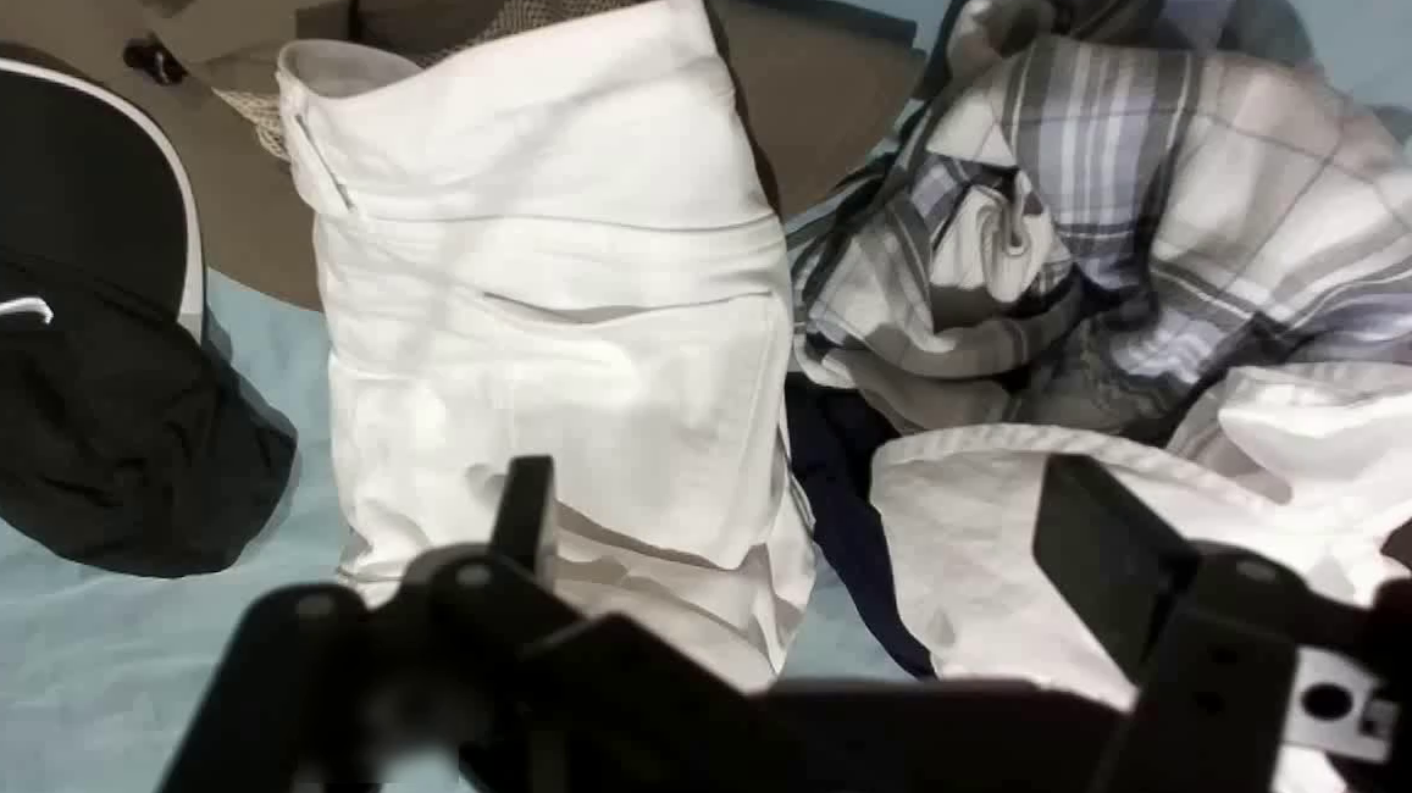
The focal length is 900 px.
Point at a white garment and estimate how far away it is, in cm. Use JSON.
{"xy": [552, 269], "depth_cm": 34.8}
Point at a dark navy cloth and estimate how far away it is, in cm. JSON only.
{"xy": [840, 427], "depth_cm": 44.7}
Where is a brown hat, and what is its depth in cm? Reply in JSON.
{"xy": [210, 12], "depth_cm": 31.8}
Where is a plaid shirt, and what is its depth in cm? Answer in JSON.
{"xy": [1127, 232], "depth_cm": 33.4}
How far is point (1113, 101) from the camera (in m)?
0.303
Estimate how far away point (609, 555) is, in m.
0.403
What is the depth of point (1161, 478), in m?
0.309
